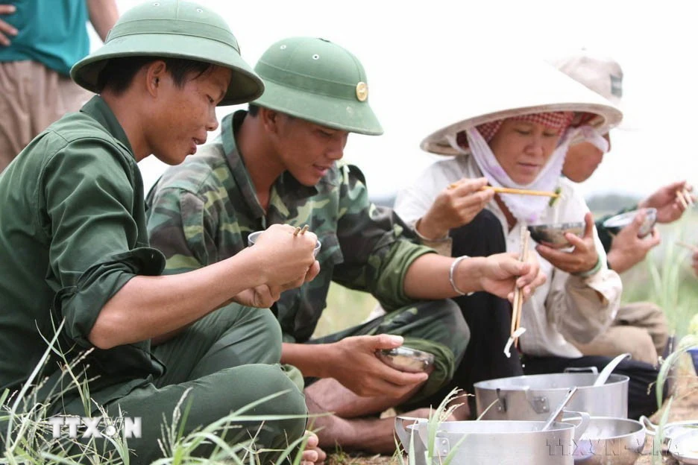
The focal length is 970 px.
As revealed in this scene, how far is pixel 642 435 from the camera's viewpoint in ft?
9.42

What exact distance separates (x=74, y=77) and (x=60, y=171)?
487mm

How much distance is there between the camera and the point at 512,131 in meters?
4.28

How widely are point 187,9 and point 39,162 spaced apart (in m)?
0.62

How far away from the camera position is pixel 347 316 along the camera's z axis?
659 cm

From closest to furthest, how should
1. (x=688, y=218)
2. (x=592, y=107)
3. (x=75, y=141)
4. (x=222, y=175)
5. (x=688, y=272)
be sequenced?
(x=75, y=141), (x=222, y=175), (x=592, y=107), (x=688, y=218), (x=688, y=272)

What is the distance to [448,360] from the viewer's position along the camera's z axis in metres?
3.75

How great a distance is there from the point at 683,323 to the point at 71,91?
3229 mm

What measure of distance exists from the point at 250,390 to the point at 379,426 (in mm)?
1365

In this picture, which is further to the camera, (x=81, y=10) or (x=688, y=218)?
(x=688, y=218)

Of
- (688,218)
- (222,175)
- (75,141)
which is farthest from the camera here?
(688,218)

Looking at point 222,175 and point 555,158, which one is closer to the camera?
point 222,175

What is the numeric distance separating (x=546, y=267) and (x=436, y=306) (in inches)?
29.6

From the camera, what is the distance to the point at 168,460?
195 centimetres

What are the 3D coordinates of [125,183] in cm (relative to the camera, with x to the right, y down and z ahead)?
(-55, -12, 238)

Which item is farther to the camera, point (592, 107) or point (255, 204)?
point (592, 107)

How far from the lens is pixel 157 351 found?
2.91 metres

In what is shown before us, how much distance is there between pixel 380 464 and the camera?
3604 mm

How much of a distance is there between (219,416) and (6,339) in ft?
1.86

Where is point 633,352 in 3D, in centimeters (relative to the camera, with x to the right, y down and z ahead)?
(135, 57, 463)

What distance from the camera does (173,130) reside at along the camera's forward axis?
2.67 m

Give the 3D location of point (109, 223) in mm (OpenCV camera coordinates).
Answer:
(-566, -20, 2307)

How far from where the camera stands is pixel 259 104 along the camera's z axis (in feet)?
11.5
